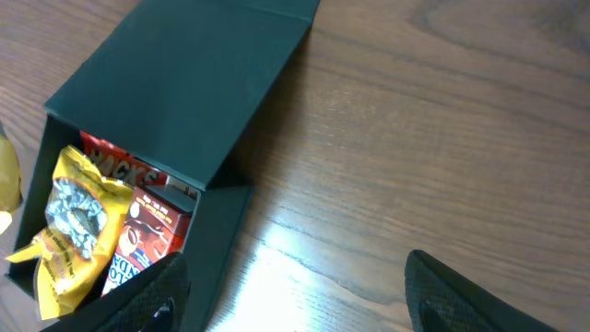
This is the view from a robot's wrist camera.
Range to the spot at pixel (472,80)? The spot at pixel (472,80) sits about 0.234 m away.
Which sits closer to the camera, the spot at pixel (416,40) or the spot at pixel (422,294), in this frame? That would be the spot at pixel (422,294).
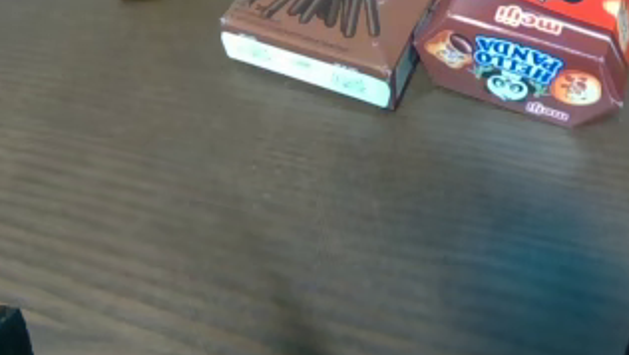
Range to the spot at pixel (456,24)? The spot at pixel (456,24) sits about 0.239 m away.
